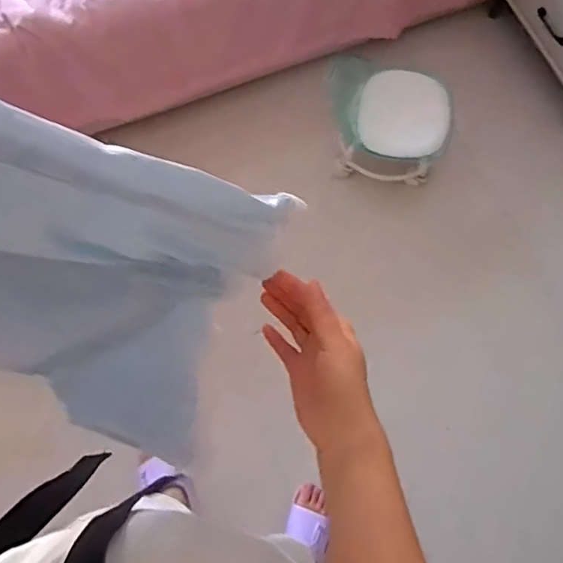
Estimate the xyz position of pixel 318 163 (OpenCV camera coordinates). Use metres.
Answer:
(0.101, -0.319, 1.439)

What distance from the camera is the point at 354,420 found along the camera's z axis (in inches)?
16.75

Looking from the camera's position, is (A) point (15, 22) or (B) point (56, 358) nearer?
(B) point (56, 358)

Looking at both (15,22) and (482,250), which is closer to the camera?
(15,22)

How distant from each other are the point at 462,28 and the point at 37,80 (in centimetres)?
108.6

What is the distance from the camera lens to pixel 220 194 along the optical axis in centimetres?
34.0

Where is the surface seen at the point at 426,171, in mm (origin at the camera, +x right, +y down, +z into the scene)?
(375, -283, 1349)

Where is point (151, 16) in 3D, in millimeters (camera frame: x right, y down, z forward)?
(-279, -571, 1140)

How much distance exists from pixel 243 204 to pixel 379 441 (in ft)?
0.667

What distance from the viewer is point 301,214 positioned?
1.457 meters

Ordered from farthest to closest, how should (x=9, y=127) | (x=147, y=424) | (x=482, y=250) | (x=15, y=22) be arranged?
(x=482, y=250)
(x=15, y=22)
(x=147, y=424)
(x=9, y=127)

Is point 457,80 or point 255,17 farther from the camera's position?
point 457,80

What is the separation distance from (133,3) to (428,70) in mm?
800

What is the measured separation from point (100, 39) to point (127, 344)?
3.140 ft

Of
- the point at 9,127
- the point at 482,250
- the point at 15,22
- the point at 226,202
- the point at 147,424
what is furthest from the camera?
the point at 482,250

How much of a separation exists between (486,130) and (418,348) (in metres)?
0.638

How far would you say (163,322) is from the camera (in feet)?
1.476

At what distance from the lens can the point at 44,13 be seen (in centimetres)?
110.8

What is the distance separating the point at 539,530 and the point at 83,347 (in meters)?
1.861

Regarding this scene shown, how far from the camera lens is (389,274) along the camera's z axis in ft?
4.769

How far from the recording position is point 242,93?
1464 mm

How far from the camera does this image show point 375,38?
1395mm

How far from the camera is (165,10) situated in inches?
44.88
